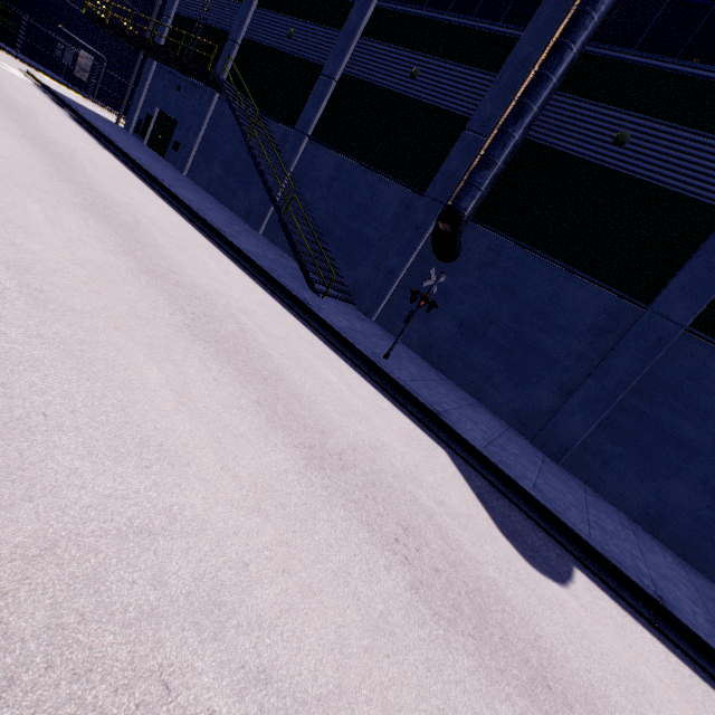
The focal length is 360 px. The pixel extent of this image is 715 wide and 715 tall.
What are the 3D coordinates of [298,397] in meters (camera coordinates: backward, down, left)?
(-5.91, 0.66, 0.97)

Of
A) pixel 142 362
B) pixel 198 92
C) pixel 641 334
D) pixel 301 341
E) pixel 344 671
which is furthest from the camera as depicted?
pixel 198 92

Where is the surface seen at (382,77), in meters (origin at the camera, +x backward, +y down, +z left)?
(-14.65, -11.47, -1.03)

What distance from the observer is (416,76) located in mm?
13844

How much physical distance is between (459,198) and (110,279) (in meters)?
9.77

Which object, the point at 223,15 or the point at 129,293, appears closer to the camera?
the point at 129,293

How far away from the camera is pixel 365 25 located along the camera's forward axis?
49.8 ft

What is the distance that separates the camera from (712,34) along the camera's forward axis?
9578mm

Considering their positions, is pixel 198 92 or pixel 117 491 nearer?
pixel 117 491

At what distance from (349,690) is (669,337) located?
11.2 metres

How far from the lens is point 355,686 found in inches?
102

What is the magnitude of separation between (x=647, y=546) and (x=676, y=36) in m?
13.7

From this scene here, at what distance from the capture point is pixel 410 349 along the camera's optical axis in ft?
44.2

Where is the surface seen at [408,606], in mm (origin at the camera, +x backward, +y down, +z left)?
(-3477, 2417, -494)

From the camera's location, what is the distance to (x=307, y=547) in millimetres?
3408

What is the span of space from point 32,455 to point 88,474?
15.9 inches

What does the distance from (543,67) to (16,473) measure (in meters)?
14.1

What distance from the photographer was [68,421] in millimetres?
3150

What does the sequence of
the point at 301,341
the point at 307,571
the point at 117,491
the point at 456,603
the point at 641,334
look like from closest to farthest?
the point at 117,491 → the point at 307,571 → the point at 456,603 → the point at 301,341 → the point at 641,334

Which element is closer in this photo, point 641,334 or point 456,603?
point 456,603

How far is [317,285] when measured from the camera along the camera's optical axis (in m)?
14.3

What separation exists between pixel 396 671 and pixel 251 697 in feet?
4.01

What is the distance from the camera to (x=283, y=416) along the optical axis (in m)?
5.15
